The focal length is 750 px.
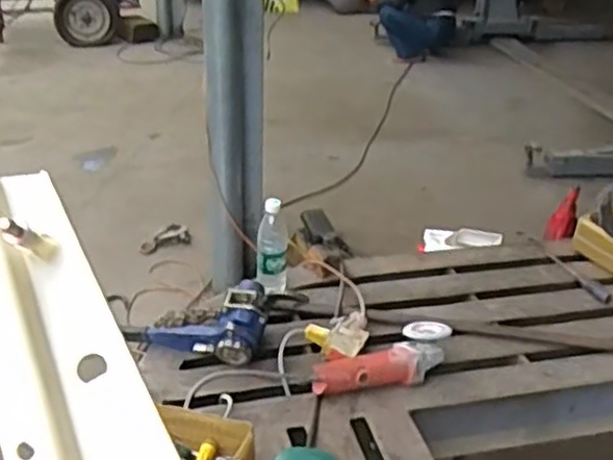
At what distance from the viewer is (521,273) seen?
182.2 cm

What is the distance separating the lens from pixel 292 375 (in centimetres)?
142.9

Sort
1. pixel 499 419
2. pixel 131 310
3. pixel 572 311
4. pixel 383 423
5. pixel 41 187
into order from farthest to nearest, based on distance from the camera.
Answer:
pixel 131 310
pixel 572 311
pixel 499 419
pixel 383 423
pixel 41 187

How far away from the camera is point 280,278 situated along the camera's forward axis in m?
1.667

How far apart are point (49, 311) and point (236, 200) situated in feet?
7.248

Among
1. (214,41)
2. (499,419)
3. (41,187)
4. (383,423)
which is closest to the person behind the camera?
(41,187)

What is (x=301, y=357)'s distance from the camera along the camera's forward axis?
1473 millimetres

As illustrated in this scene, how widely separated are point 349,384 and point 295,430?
13.6cm

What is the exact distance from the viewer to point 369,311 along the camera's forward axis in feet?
5.251

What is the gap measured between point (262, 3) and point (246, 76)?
0.228 m

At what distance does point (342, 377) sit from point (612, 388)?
1.889 ft

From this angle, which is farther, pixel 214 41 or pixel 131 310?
pixel 131 310

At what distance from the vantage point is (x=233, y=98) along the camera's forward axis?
7.737 feet

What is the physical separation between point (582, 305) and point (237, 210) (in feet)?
3.974

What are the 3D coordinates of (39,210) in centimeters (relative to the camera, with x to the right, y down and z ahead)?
(-11.5, -0.8, 31.7)

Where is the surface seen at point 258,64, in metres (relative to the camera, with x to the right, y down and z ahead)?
(-0.153, -0.529, 2.375)

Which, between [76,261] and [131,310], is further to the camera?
[131,310]

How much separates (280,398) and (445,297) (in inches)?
20.81

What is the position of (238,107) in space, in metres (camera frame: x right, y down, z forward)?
(-0.216, -0.390, 2.377)

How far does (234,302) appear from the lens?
56.94 inches

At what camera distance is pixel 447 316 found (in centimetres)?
163.9

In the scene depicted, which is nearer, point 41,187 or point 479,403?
point 41,187

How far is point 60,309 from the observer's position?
308mm
